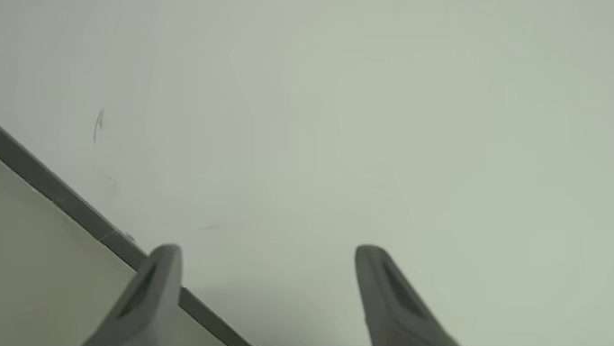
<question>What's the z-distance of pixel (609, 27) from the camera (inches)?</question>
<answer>Roughly 26.6 in from the viewpoint.</answer>
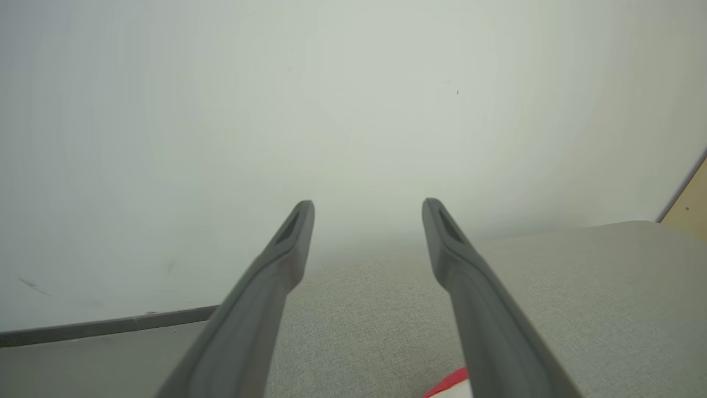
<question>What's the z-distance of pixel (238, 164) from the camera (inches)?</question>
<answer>Roughly 20.1 in from the viewpoint.</answer>
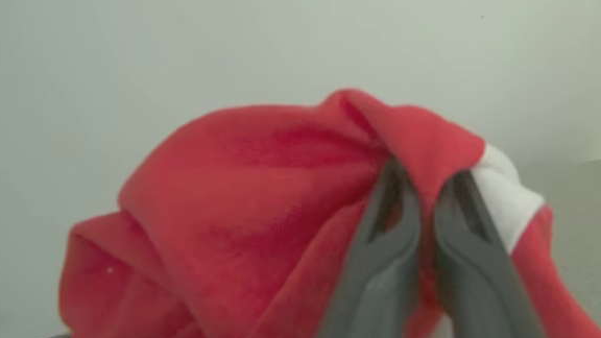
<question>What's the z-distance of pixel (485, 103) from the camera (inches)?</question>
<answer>Roughly 40.3 in from the viewpoint.</answer>
